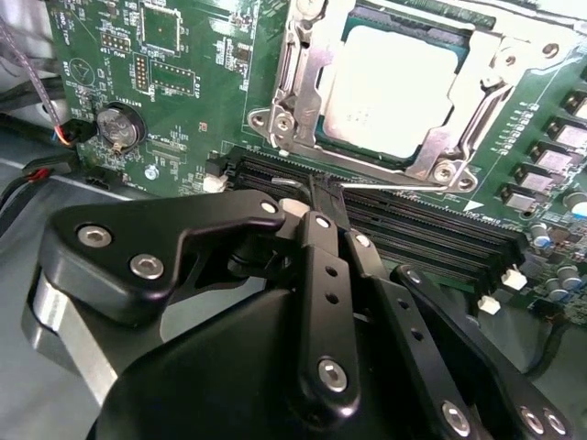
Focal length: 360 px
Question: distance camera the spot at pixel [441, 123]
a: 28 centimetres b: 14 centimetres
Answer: b

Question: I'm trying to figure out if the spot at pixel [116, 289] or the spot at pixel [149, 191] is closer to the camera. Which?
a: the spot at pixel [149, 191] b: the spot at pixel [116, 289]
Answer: b

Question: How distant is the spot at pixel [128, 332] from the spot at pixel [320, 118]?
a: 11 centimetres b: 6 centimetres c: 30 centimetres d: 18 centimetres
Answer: a

